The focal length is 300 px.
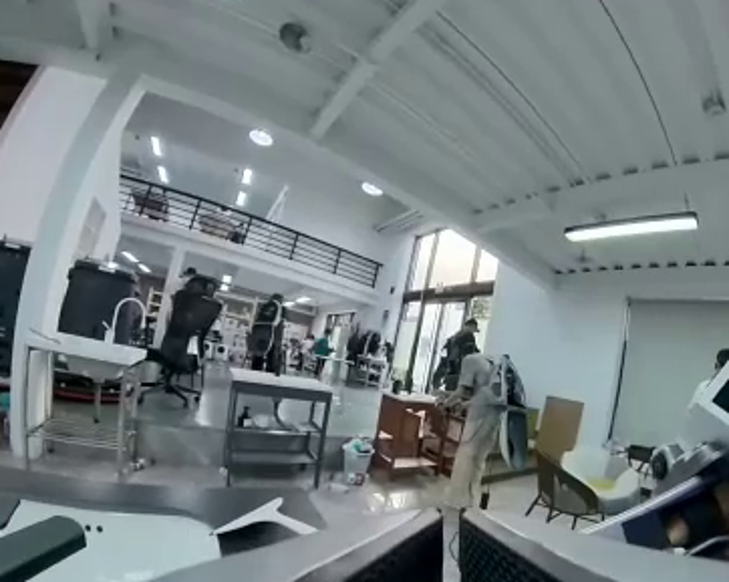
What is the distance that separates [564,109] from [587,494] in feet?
7.901

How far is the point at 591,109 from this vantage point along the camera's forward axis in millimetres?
1535

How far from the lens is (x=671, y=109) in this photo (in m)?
1.185

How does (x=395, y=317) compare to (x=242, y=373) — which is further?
(x=395, y=317)

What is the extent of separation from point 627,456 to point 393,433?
289.1 cm

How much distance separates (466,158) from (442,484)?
2.953 m

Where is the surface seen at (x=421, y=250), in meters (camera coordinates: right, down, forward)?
(1.033, -0.765, 5.664)

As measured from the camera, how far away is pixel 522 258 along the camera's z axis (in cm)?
363.8

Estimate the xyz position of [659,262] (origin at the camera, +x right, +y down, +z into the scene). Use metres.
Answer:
(3.462, -0.551, 2.644)

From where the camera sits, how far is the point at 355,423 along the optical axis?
10.110 feet

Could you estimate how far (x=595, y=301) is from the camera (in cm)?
342.6

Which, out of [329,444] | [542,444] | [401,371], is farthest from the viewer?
[401,371]

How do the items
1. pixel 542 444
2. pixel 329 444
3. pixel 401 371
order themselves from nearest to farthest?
1. pixel 329 444
2. pixel 542 444
3. pixel 401 371

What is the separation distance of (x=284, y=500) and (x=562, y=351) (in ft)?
14.101

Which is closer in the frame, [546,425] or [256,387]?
[256,387]

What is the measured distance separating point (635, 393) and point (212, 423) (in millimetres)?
4626

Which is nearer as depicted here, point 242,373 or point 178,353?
point 242,373

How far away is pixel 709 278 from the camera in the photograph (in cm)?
215.2

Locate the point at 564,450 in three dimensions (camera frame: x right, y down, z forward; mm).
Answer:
(2595, 2067, 3059)

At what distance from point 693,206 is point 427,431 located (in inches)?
128.80

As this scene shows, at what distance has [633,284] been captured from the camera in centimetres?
300.6

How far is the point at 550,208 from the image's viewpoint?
242.8 cm

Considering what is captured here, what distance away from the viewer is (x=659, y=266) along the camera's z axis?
2.741 metres
